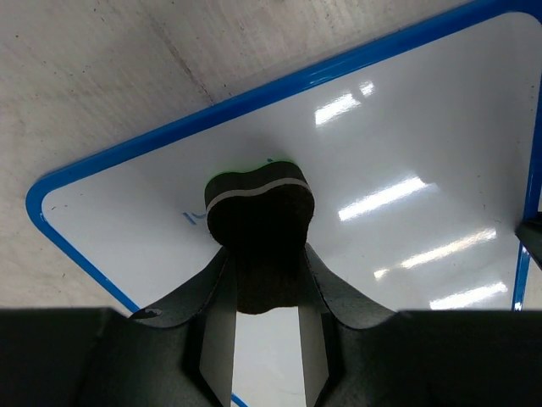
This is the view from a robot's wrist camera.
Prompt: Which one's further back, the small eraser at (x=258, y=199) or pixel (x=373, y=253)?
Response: pixel (x=373, y=253)

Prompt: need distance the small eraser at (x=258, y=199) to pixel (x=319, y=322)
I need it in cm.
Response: 6.3 cm

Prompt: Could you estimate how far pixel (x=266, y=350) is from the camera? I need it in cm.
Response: 22.6 cm

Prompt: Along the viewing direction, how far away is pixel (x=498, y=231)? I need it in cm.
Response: 16.1 cm

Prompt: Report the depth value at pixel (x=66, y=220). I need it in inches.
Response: 5.9 in

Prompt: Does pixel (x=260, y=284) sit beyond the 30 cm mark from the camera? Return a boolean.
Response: false

